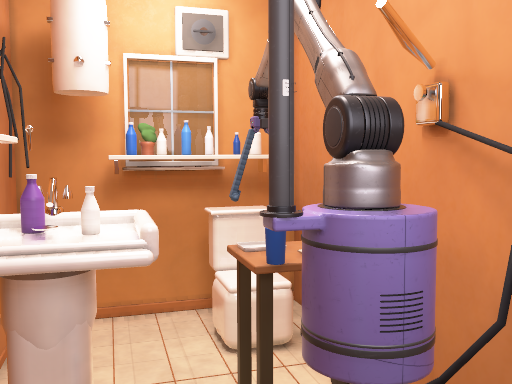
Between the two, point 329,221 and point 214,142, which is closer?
point 329,221

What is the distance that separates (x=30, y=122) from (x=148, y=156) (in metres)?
0.837

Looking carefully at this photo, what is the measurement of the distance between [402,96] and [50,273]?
1783 millimetres

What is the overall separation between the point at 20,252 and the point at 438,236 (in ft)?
5.503

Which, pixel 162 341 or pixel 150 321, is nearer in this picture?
pixel 162 341

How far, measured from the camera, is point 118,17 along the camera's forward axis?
11.165 ft

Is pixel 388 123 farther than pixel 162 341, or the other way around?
pixel 162 341

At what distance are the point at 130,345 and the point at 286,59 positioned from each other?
8.247 ft

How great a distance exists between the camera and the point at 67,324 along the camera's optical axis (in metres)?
1.553

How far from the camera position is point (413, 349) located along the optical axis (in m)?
0.971

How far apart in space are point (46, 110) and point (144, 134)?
0.691m

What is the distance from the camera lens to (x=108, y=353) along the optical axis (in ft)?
9.460

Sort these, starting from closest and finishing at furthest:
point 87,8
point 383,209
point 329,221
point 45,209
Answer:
point 329,221, point 383,209, point 45,209, point 87,8

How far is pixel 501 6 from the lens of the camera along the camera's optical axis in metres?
1.799

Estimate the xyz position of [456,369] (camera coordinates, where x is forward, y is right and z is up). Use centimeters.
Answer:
(143.1, 58.6, -51.9)

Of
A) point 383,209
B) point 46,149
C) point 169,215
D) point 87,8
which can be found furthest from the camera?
point 169,215

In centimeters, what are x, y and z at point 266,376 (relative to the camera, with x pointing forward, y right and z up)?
(168.1, 3.6, -63.4)

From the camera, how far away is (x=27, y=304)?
150.9 cm

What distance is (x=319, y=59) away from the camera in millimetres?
1205

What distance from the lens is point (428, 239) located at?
3.217 feet

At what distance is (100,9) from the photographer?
294.3 cm

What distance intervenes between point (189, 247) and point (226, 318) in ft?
2.995

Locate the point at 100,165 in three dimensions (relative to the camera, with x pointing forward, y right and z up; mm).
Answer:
(3438, -1092, 186)
